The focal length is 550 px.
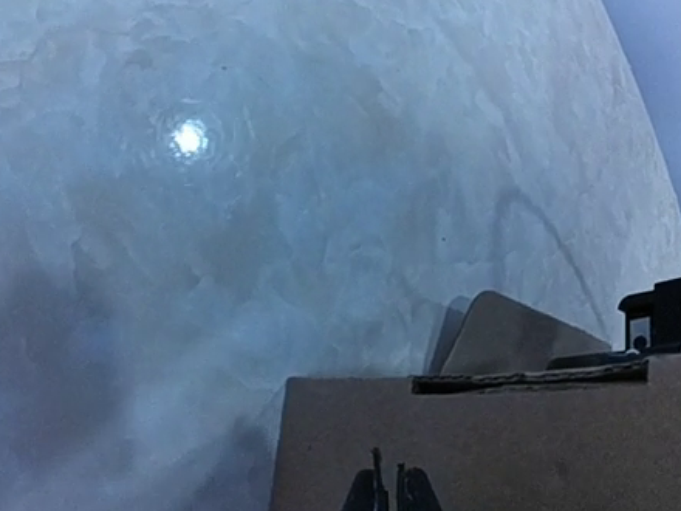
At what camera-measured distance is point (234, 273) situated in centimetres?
17.1

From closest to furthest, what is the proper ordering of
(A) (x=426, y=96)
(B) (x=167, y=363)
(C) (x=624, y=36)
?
1. (B) (x=167, y=363)
2. (A) (x=426, y=96)
3. (C) (x=624, y=36)

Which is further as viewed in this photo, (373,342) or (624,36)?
(624,36)

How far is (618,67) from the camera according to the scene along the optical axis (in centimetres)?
45.6

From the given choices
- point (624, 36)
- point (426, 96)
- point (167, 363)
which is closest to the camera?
point (167, 363)

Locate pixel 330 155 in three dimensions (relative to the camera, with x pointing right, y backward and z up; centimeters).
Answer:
(-0.4, -20.4, 3.8)

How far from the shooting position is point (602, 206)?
1.204ft

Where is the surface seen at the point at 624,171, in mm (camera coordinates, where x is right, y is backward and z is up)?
(237, -410, 68)

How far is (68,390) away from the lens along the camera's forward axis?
13.3 centimetres

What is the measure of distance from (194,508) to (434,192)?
16.3 centimetres

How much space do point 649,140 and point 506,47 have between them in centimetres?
26.7

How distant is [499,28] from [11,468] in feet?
1.080

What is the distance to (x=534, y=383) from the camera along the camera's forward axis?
0.109 meters

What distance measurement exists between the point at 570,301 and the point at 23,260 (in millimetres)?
288

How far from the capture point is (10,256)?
5.01 inches

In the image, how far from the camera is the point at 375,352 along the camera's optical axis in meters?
0.205

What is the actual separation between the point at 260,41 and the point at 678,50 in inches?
20.98

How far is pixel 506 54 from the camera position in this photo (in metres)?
0.309

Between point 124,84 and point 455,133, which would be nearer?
point 124,84

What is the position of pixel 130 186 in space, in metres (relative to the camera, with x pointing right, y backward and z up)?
(-0.062, -0.153, 0.019)

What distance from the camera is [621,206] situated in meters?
0.392

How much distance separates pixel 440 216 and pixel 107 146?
147 millimetres

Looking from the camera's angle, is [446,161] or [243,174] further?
[446,161]
